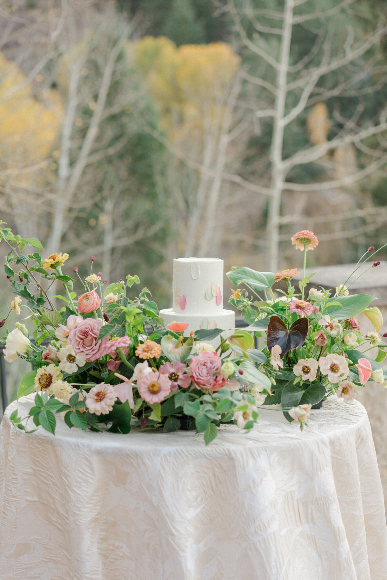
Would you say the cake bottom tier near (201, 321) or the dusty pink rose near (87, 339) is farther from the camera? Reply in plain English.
The cake bottom tier lies farther out.
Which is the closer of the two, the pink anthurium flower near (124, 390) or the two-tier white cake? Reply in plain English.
The pink anthurium flower is closer.
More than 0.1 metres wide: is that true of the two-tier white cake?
Yes.
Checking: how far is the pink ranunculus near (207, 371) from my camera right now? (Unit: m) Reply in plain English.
1.42 metres.
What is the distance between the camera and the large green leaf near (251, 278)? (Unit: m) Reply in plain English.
Approximately 1.75 metres.
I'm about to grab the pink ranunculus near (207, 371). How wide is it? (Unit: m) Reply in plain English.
Maybe 0.07 metres.
